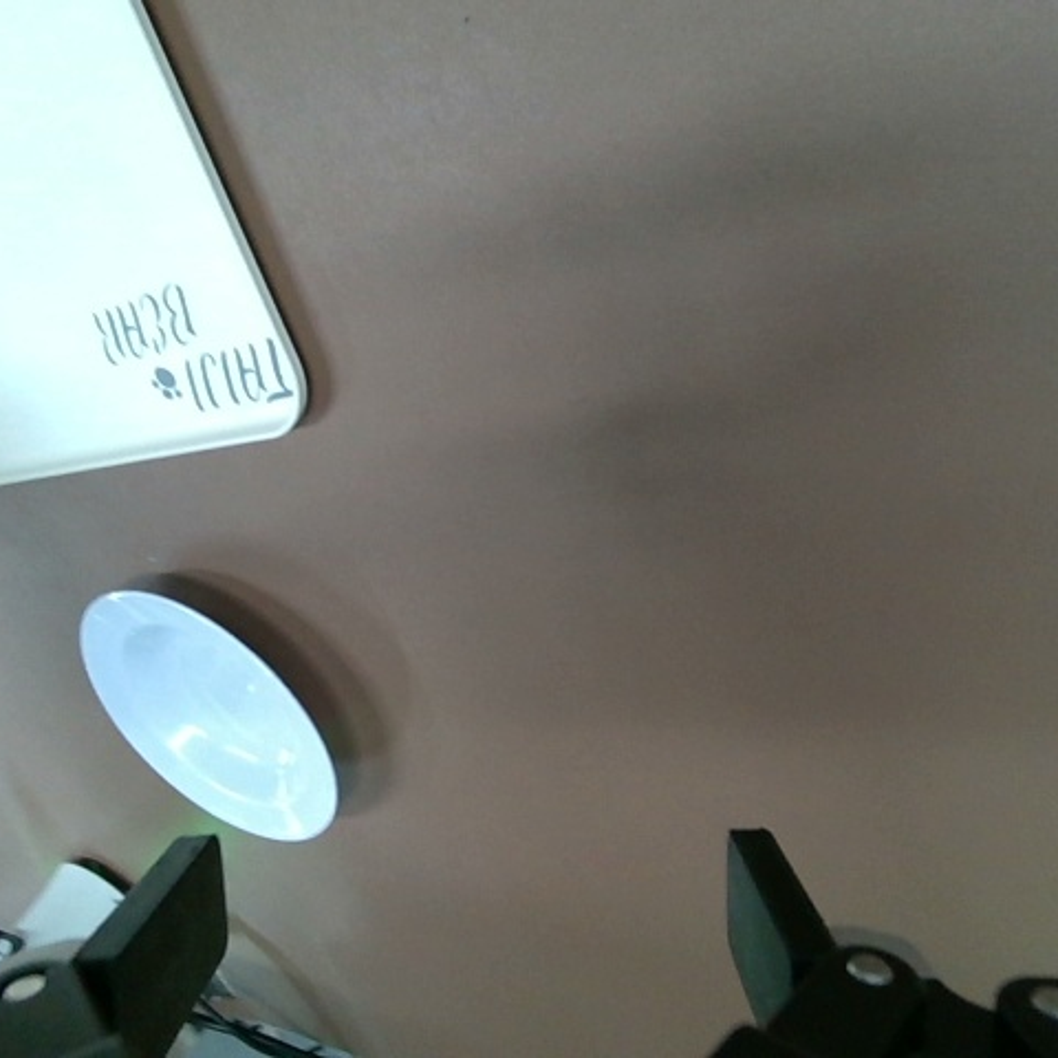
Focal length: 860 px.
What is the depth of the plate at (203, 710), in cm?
57.6
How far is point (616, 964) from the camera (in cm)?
58.0
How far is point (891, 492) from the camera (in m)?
0.325
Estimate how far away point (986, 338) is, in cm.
28.3
